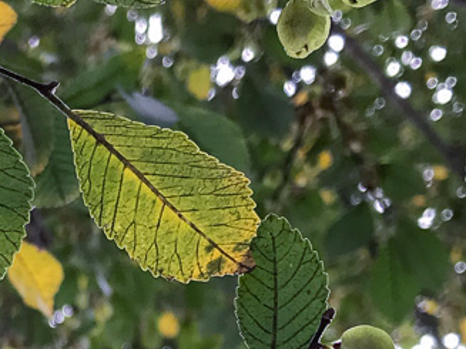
1. Estimate the physical length of the green leaf located at (163, 197) from the picture.
40 millimeters
2. Before I do anything, I need to know how wide the green leaf located at (163, 197) is.
21 millimeters
3. Guess how far the small green leaf located at (281, 295) is from the lens.
205 millimeters
